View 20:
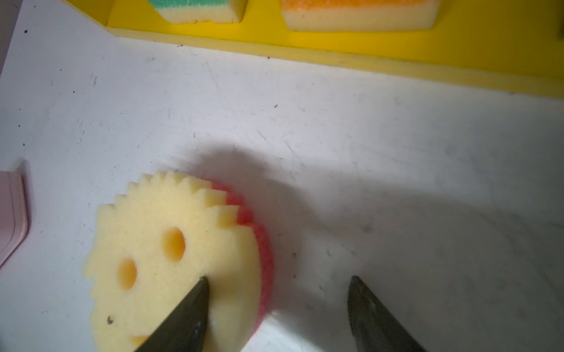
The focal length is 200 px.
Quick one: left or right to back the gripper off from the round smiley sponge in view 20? Right
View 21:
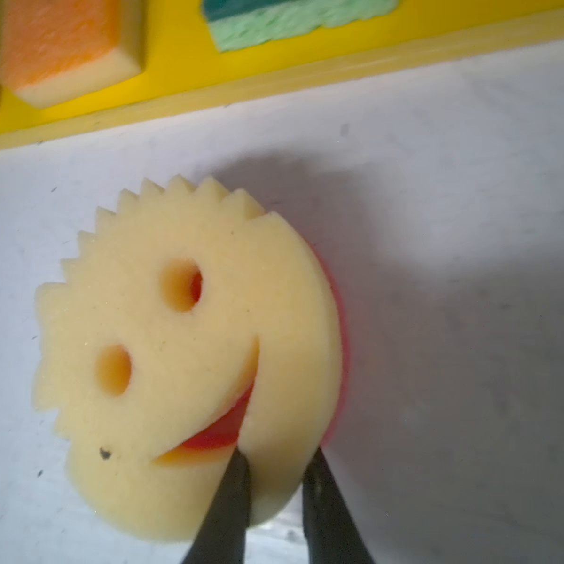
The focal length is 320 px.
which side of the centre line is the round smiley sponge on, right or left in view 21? Left
